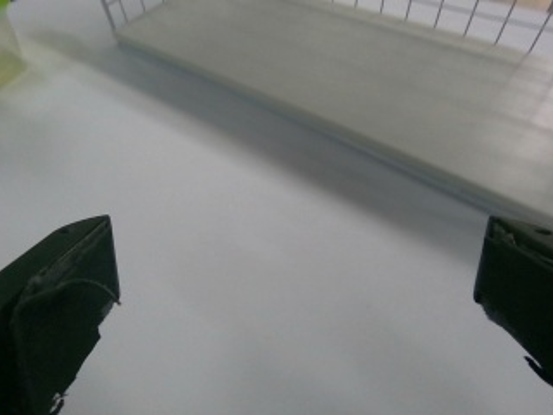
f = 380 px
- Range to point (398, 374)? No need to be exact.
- roughly 7 inches
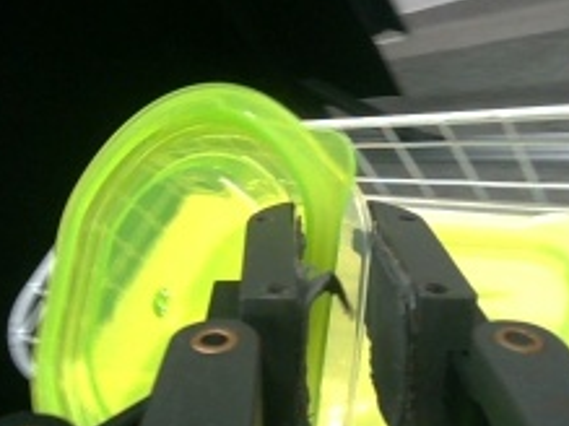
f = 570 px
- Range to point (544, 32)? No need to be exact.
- roughly 60 inches
